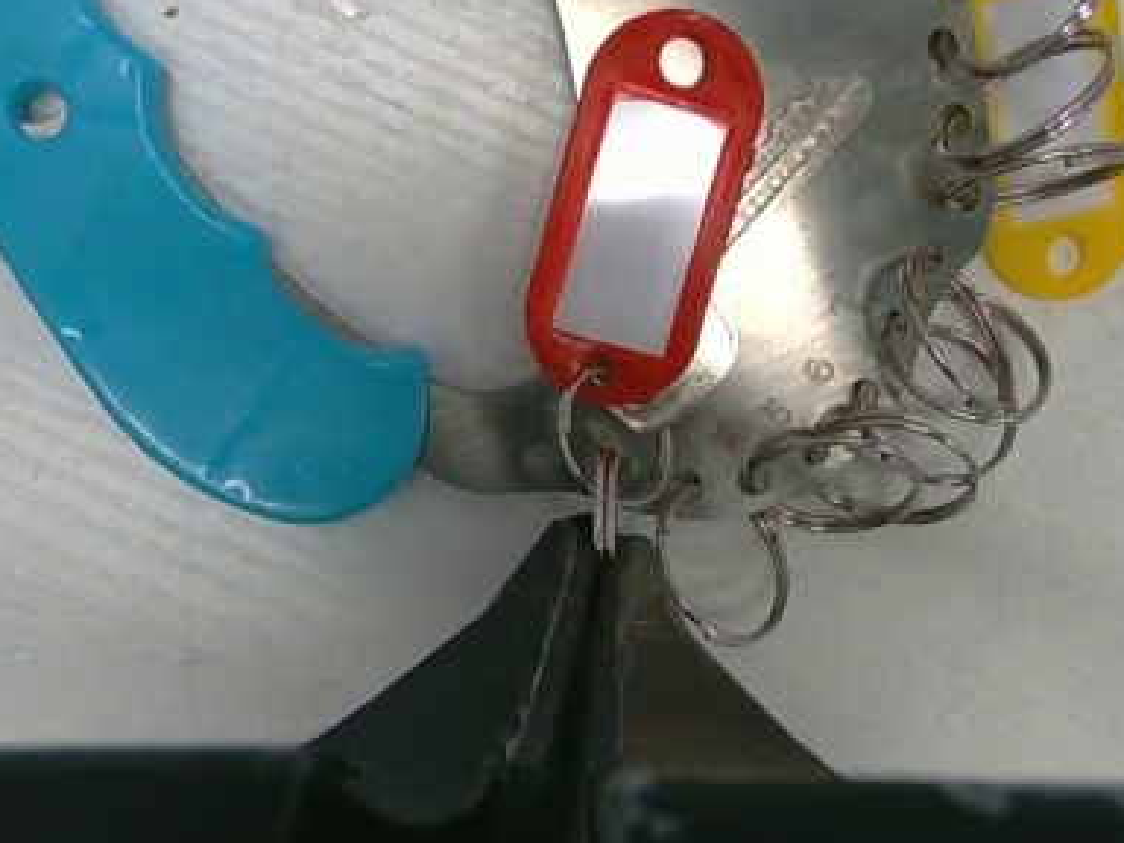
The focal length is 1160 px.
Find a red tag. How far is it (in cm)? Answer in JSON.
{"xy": [662, 139], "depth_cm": 13.9}
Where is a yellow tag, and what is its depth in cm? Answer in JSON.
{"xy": [1052, 250], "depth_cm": 15.8}
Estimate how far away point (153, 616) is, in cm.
15.0
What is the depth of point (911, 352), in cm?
15.3
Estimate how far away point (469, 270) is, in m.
0.148
